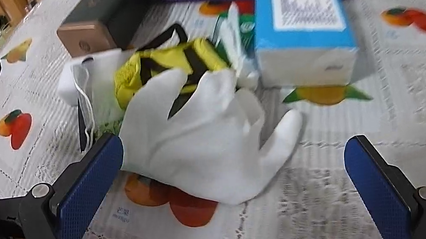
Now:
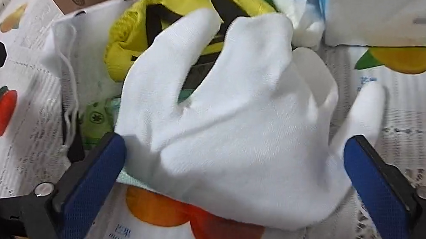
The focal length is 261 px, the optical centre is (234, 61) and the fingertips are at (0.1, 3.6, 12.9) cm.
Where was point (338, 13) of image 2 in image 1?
[267, 67]
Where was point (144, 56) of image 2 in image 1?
[139, 92]
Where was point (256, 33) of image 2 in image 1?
[215, 82]
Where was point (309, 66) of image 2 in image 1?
[246, 101]
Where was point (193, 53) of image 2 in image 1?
[174, 93]
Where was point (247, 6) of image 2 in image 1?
[208, 63]
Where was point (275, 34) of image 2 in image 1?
[226, 82]
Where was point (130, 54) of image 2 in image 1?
[132, 92]
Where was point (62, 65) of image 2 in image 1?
[82, 99]
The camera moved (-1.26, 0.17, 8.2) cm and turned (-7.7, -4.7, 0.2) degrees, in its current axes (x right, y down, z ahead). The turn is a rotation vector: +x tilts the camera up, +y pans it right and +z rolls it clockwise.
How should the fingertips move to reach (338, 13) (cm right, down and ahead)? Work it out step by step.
In image 1: (267, 67)
Lens distortion: too large to triangulate
Estimated depth ≈ 14.3 cm
Right of the camera ≈ 6.1 cm
Down from the camera ≈ -2.8 cm
Offset = (right, down, depth) − fingertips = (6.1, -2.8, 14.3) − (0.1, 3.6, 12.9) = (6.0, -6.4, 1.4) cm
Would the fingertips close on that exact spot? no
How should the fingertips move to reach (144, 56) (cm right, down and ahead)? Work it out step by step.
In image 1: (139, 92)
Lens distortion: too large to triangulate
Estimated depth ≈ 11.0 cm
Right of the camera ≈ -4.0 cm
Down from the camera ≈ -0.2 cm
Offset = (right, down, depth) − fingertips = (-4.0, -0.2, 11.0) − (0.1, 3.6, 12.9) = (-4.1, -3.8, -1.9) cm
Would the fingertips close on that exact spot? no
